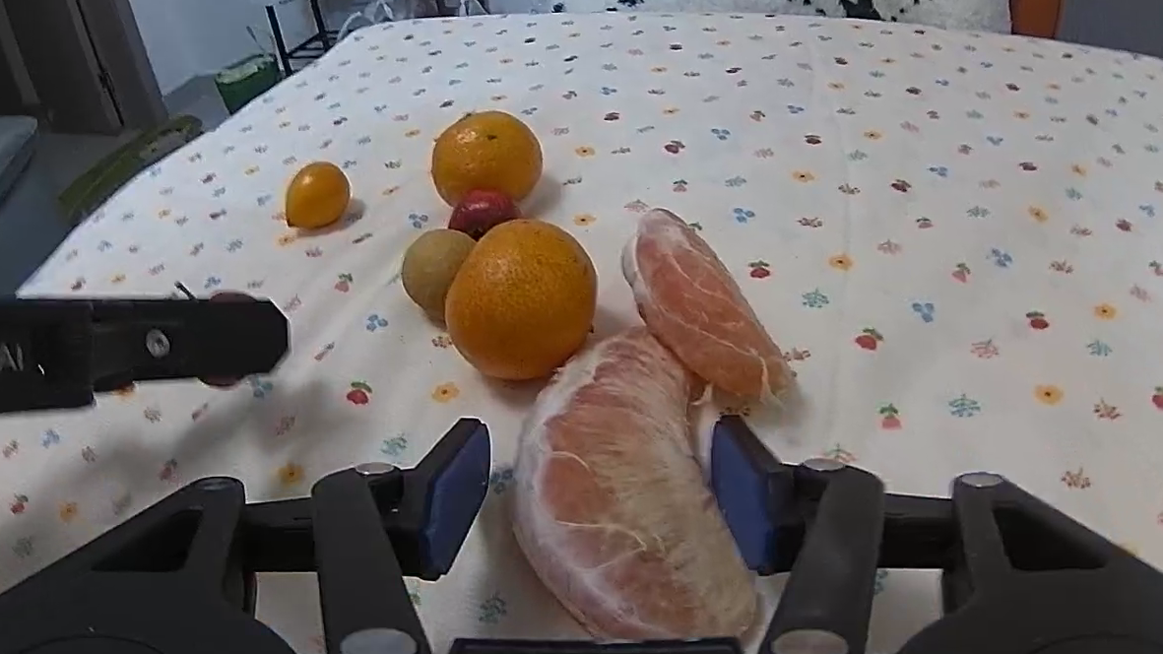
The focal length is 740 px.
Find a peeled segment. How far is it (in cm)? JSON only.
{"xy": [616, 520], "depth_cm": 11.5}
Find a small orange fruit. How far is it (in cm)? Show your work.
Pixel: (485, 151)
Edges: (431, 161), (540, 153)
Apparent size = √((540 - 431)² + (161 - 153)²) = 109 px
Actual size ≈ 3.8 cm
Distance = focal length × actual size / apparent size = 740 × 3.8 / 109 = 25.8 cm
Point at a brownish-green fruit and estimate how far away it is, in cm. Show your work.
Pixel: (436, 253)
Edges: (417, 303), (448, 230)
Apparent size = √((448 - 417)² + (303 - 230)²) = 79 px
Actual size ≈ 2.4 cm
Distance = focal length × actual size / apparent size = 740 × 2.4 / 79 = 22.5 cm
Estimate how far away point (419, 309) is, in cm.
22.4
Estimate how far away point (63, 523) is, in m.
0.16
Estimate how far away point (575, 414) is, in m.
0.13
